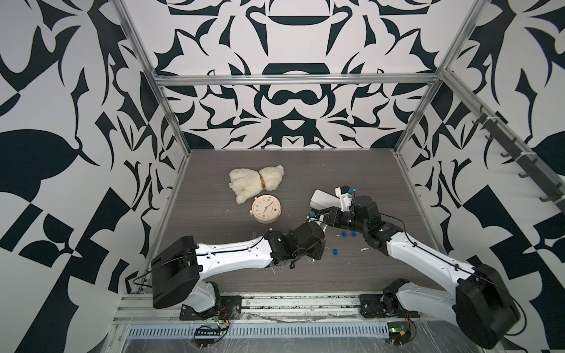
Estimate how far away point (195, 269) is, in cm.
41.7
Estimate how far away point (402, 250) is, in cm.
55.7
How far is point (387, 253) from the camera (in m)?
0.604
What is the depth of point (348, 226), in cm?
71.5
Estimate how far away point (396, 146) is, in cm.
125.9
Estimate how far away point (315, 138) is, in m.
1.223
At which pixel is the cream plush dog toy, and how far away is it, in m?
(245, 183), 0.964 m
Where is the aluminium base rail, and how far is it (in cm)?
(332, 309), 75.6 cm
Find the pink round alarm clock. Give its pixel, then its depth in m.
(266, 208), 0.969 m
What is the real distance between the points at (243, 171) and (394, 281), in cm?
70.6
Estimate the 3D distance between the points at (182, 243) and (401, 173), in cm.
107.4
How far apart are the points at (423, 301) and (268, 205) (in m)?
0.618
